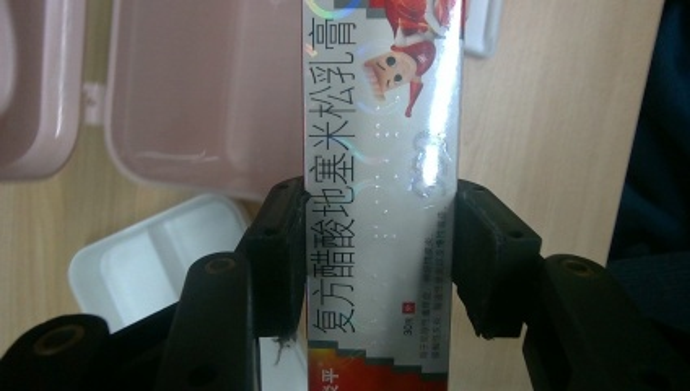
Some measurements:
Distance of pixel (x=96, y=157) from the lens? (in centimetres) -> Around 31.0cm
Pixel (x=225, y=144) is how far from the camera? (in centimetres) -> Around 30.0cm
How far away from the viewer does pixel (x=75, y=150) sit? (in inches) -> Around 12.3in
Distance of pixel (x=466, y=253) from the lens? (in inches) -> Around 3.4in
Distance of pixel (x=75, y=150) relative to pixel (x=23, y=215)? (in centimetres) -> Around 8.0cm
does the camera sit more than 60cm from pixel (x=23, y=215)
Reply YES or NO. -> NO
